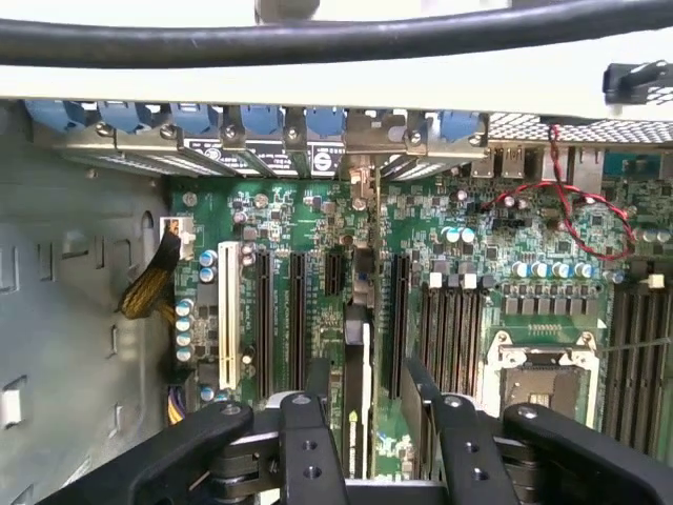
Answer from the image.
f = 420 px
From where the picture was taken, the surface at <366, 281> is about 18.7 cm away.
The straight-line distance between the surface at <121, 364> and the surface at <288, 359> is 9.3 cm.
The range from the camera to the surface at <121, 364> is 20.2 cm.
